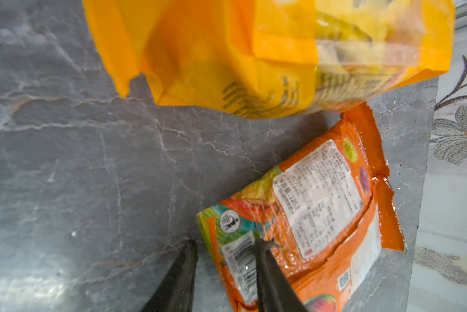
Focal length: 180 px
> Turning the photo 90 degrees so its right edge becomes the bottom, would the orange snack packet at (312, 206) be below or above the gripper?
below
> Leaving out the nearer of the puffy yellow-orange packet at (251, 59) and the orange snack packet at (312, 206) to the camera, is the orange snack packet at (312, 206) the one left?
yes
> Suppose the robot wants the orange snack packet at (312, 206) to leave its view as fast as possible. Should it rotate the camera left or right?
left
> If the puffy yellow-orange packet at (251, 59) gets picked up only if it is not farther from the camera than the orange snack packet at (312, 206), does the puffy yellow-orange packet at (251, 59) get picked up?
yes
